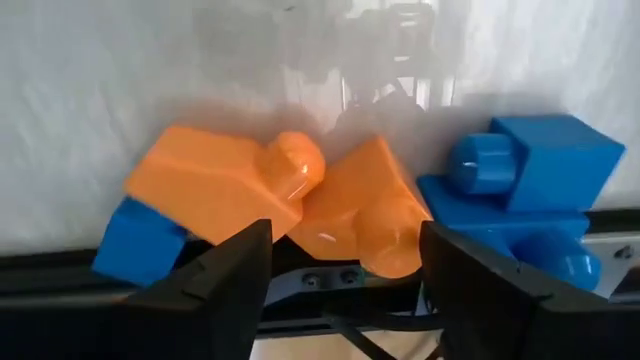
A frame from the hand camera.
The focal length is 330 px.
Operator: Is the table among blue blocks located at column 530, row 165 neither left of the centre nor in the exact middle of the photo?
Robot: yes
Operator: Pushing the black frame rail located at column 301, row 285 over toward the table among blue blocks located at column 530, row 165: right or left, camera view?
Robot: right
